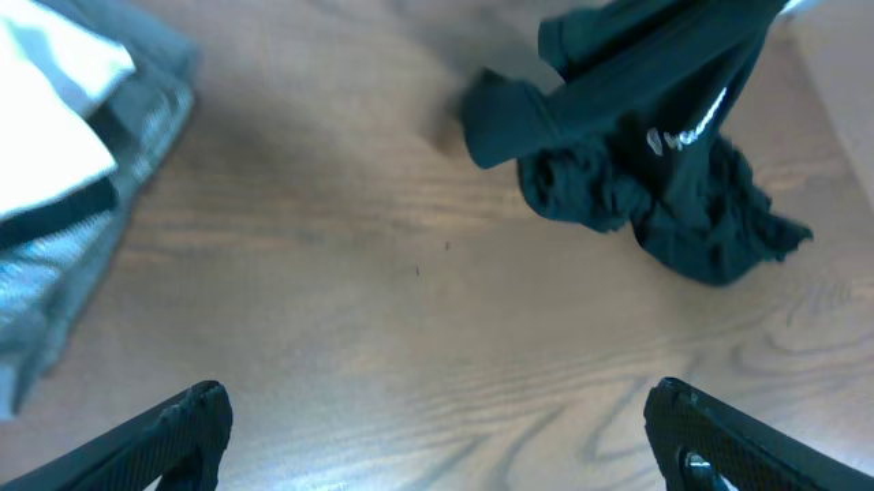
**Question:** would sliding the dark fabric at 49,218 to the right take it further from the gripper? Return JSON.
**Answer:** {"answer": false}

**Question:** For the gripper to distance itself from the white garment at 64,67, does it need to move left or right? Return JSON.
**Answer:** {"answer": "right"}

**Question:** Which direction in the image, down or up, should the dark fabric at 49,218 be moved toward the white garment at 64,67? Return JSON.
**Answer:** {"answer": "up"}

